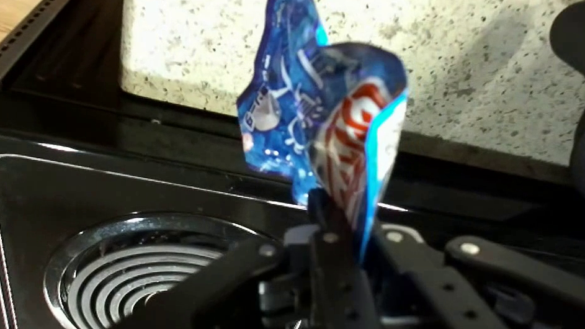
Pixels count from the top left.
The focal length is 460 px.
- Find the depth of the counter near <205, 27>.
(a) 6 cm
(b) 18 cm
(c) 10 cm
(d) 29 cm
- (d)
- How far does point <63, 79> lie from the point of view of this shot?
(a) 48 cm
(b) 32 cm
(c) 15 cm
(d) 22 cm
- (b)
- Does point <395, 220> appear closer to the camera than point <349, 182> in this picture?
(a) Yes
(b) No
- (b)
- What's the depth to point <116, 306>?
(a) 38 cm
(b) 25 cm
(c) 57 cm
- (a)
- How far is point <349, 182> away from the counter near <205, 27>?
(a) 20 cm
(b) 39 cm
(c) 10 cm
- (a)
